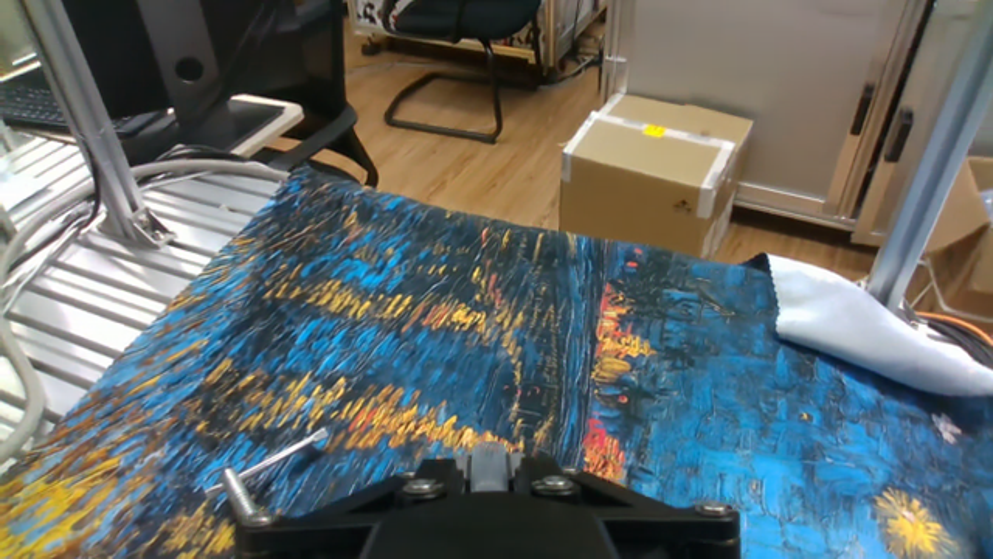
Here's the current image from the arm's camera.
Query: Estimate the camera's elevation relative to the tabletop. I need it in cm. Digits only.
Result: 48.8
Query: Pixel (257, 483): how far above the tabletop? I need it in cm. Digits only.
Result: 0.0
